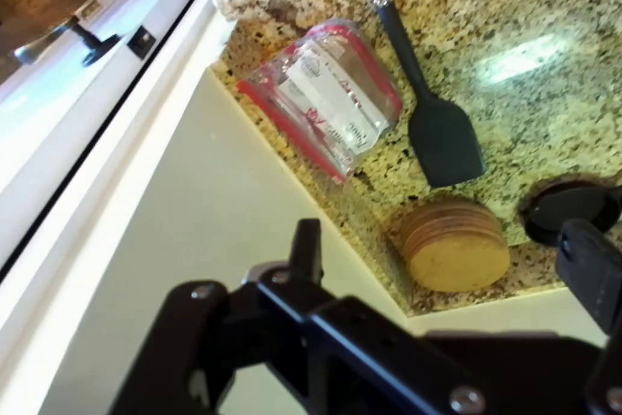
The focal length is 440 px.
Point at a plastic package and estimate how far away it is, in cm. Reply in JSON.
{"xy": [323, 88], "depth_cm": 53.3}
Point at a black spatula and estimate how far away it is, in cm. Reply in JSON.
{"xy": [443, 138], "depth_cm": 65.8}
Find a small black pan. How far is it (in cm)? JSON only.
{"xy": [577, 200], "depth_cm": 74.5}
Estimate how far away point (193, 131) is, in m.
0.44
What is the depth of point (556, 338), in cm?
9.6
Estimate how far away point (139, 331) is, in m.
0.32
